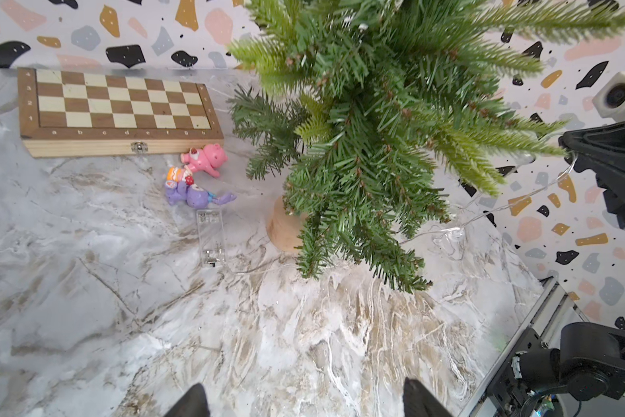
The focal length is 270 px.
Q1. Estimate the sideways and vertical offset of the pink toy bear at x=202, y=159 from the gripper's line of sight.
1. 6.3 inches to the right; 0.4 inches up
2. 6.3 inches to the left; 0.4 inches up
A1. 2

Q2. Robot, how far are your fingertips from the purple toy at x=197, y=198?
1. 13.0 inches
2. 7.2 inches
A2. 1

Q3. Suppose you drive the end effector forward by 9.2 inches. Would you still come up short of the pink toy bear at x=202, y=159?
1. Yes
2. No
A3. 1

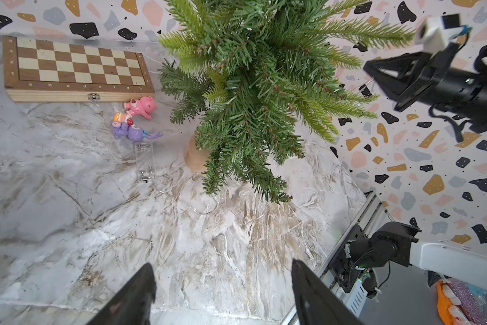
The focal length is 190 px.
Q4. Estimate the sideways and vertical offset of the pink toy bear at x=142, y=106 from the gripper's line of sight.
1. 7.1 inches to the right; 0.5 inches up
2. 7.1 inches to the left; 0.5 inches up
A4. 2

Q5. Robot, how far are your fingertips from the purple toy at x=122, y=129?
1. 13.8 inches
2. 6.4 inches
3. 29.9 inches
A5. 1

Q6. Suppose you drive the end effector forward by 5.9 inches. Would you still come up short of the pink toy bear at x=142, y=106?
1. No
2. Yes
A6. 2

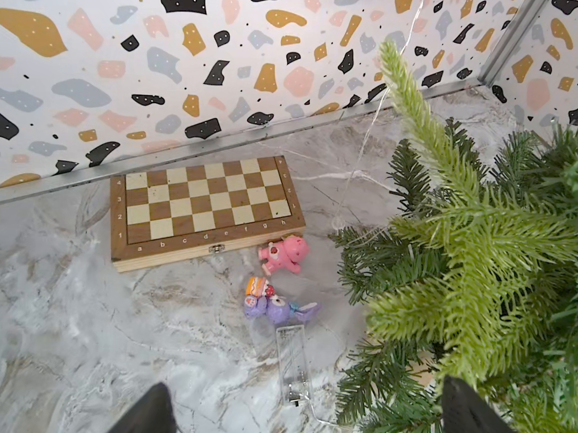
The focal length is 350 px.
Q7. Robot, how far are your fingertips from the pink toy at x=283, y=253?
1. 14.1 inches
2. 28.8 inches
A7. 1

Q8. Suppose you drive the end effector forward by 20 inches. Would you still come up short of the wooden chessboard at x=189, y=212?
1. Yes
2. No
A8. 2

